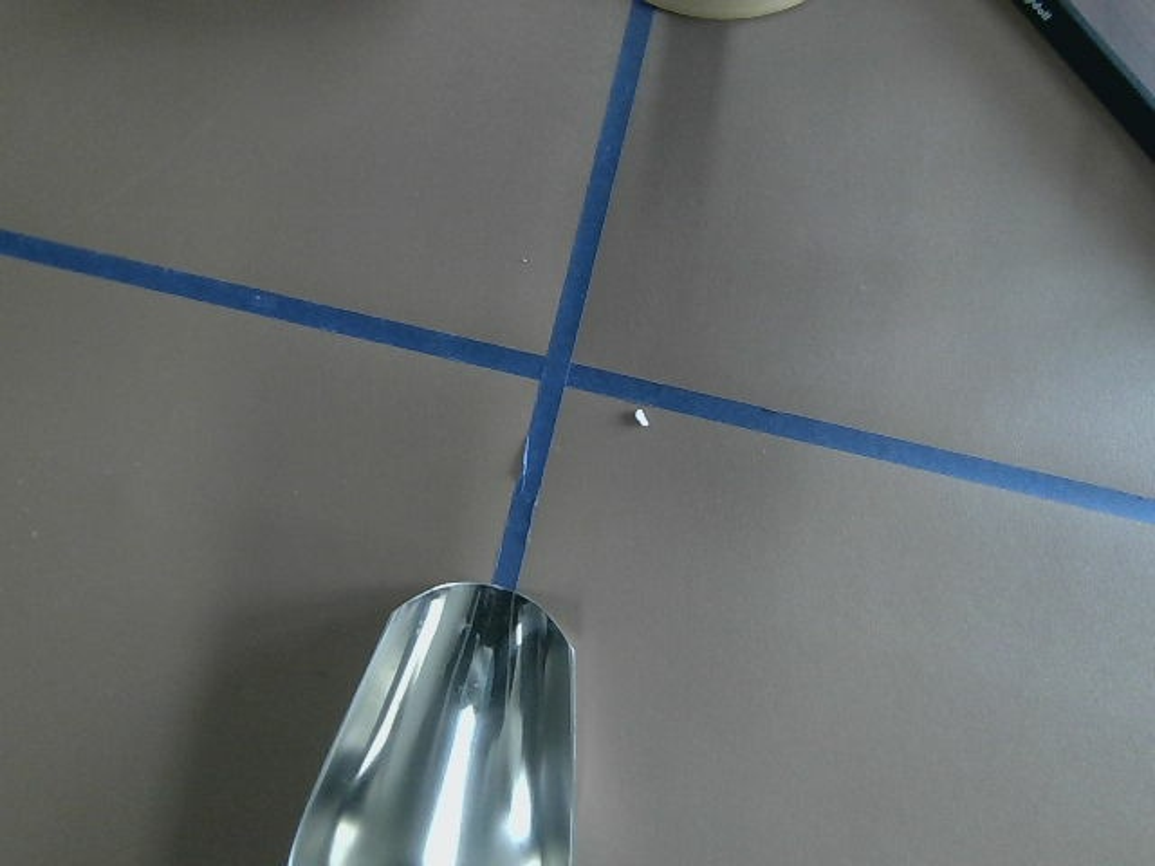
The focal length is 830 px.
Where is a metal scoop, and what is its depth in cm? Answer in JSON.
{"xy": [426, 783], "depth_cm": 30.5}
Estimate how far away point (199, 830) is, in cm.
32.4
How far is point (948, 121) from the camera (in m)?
0.348
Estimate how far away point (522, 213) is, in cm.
34.0
